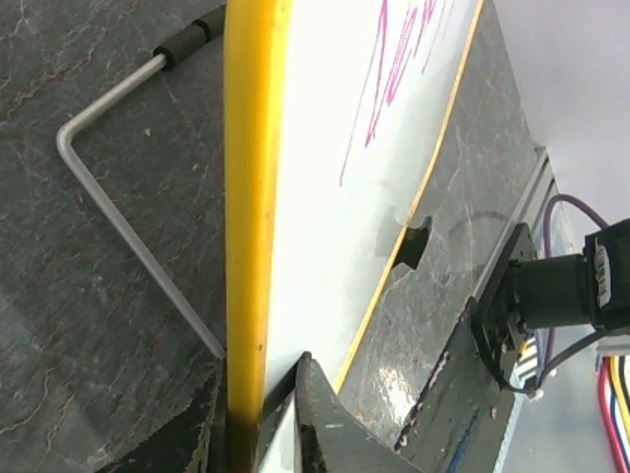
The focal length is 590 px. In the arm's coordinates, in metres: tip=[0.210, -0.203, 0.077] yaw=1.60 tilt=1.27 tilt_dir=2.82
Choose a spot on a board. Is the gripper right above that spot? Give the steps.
Board: at (350, 30)
Going straight down, the gripper lands at: (98, 393)
Error right in the image ≈ -0.044 m (measured in the arm's xy plane; from this camera angle, the point appears right of the landing spot)
Error up in the image ≈ 0.044 m
Image right, in the arm's axes = (cos(yaw), sin(yaw)) = (cos(1.60), sin(1.60)) = (-0.029, 1.000)
Image up, in the arm's axes = (-sin(yaw), cos(yaw)) = (-1.000, -0.029)
Move = error right * image right + error up * image up = -0.044 * (-0.029, 1.000) + 0.044 * (-1.000, -0.029) = (-0.043, -0.045) m
Goal = tip + move = (0.210, -0.203) + (-0.043, -0.045) = (0.167, -0.248) m
Distance to move = sqrt((-0.043)^2 + (-0.045)^2) = 0.062 m
Lined up (within 0.02 m)? 0.062 >= 0.02, so no
